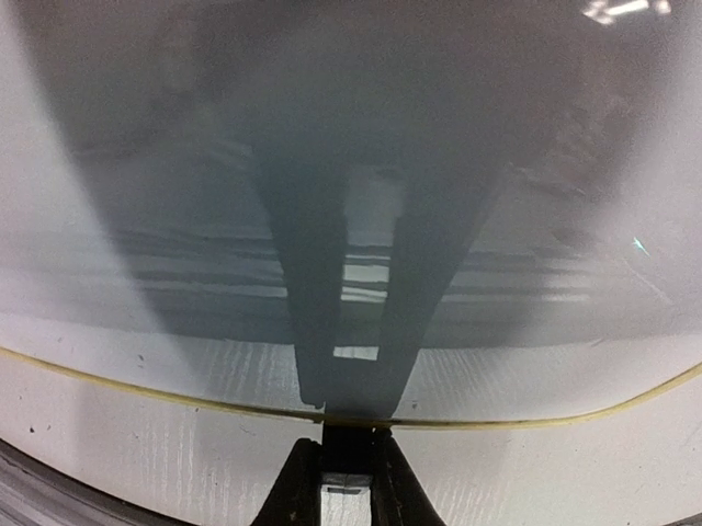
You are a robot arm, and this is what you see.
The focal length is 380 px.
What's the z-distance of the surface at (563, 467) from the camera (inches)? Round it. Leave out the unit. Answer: 5
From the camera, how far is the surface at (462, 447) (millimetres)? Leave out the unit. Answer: 115
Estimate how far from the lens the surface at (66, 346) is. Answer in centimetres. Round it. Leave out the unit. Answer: 11
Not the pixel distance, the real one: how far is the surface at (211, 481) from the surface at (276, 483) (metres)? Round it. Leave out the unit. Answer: 0.06
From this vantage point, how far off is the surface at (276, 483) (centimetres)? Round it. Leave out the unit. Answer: 7
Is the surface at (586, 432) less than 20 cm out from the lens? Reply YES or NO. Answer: YES
